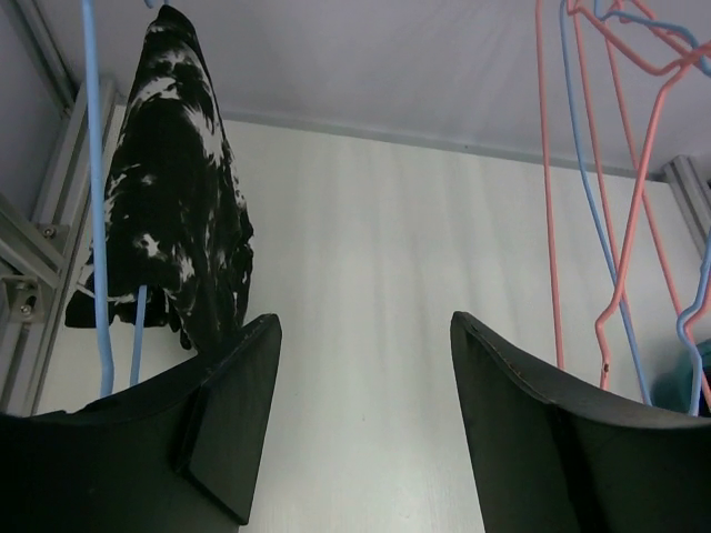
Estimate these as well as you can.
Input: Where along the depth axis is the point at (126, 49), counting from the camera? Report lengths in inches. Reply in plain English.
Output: I'd estimate 22.4 inches.
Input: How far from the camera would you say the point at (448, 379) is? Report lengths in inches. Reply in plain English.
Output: Looks like 22.1 inches.
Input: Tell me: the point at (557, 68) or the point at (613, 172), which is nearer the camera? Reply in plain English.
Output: The point at (557, 68), I think.
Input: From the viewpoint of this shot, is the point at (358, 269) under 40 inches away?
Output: Yes
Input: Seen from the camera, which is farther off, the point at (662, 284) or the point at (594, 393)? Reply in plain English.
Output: The point at (662, 284) is the farther one.
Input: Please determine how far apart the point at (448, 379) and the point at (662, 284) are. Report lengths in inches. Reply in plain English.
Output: Straight line: 17.6 inches.
